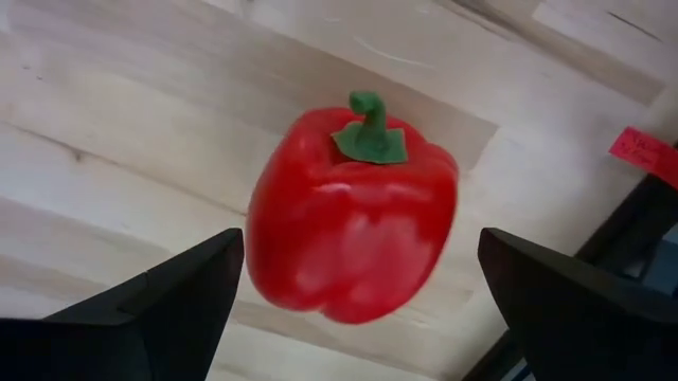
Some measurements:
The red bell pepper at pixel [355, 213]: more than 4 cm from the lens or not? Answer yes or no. Yes
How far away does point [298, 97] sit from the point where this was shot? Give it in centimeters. 16
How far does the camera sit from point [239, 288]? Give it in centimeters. 22
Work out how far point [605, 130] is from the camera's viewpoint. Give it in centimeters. 16
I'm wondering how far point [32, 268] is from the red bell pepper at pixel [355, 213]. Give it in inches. 9
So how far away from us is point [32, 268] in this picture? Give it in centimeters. 22
